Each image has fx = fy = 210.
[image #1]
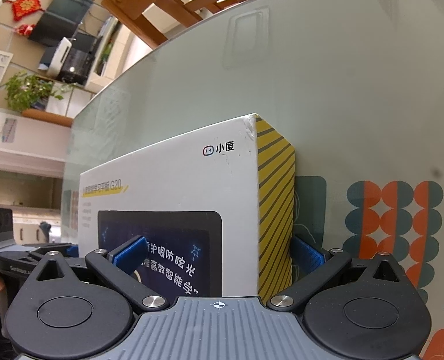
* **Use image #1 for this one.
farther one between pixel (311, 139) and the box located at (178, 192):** pixel (311, 139)
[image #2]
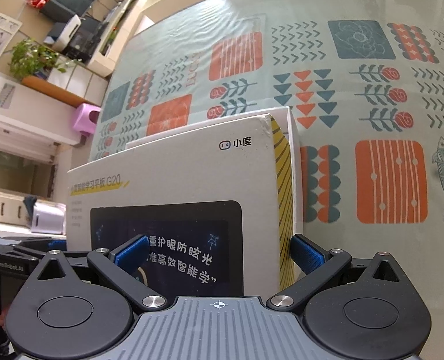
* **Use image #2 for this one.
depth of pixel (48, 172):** 2660 mm
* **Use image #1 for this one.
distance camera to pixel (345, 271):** 77 mm
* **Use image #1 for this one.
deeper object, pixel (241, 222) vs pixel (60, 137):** pixel (60, 137)
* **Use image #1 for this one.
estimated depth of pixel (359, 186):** 136 mm
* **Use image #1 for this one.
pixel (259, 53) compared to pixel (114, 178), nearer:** pixel (114, 178)
